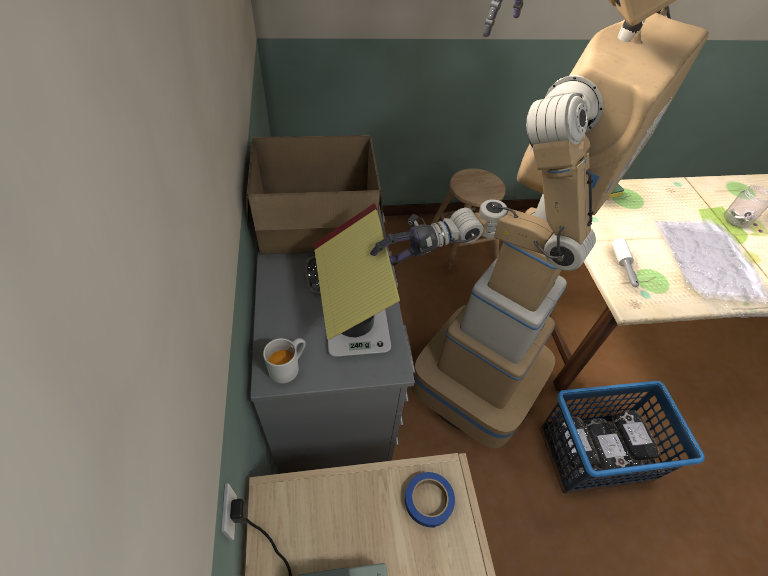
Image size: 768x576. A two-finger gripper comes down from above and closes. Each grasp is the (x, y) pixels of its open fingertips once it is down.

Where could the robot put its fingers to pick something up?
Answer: [[434, 533], [435, 509]]

